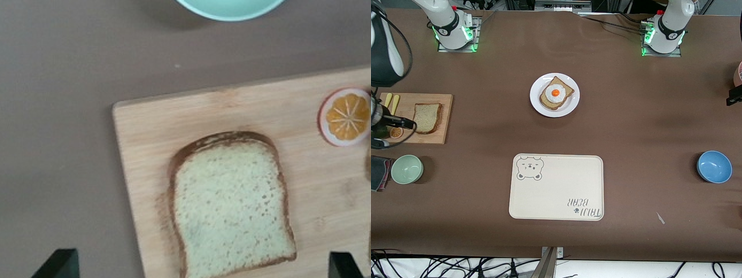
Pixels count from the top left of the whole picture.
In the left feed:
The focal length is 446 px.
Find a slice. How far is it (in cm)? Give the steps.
Location: (231, 207)
Edge pixels: (169, 216), (286, 195)
Size in pixels = √((286 − 169)² + (216 − 195)²) = 119 px
Physical size ≈ 10.9 cm
Distance from the camera = focal length × physical size ÷ size in pixels = 446 × 10.9 ÷ 119 = 40.9 cm
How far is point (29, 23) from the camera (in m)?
0.352
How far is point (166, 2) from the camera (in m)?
0.371
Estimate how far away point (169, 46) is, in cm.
38.2
